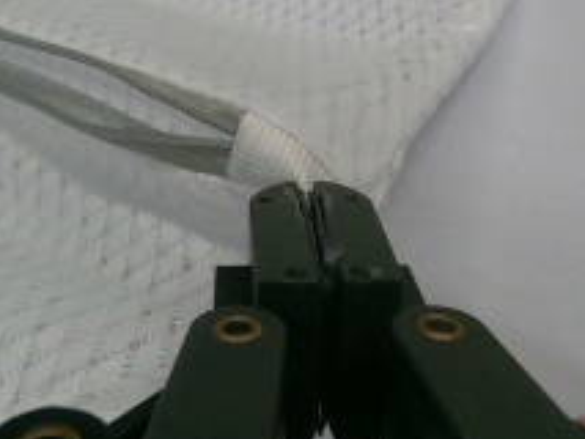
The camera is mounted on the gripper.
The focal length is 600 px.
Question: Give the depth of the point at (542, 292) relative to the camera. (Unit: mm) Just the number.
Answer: 154

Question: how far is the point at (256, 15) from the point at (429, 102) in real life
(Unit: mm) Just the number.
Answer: 74

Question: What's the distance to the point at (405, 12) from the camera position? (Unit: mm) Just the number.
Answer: 209

